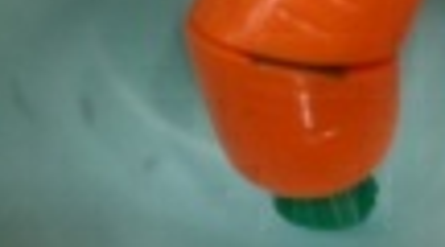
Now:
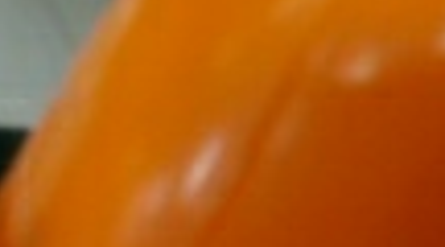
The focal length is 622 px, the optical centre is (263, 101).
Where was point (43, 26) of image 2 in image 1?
out of view
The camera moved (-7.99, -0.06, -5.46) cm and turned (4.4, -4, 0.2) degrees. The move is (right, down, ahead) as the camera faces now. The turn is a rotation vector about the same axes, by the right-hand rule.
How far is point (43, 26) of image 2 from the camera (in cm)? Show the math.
Same point in image 1: out of view, so can't triangulate
Estimated depth ≈ 13.4 cm
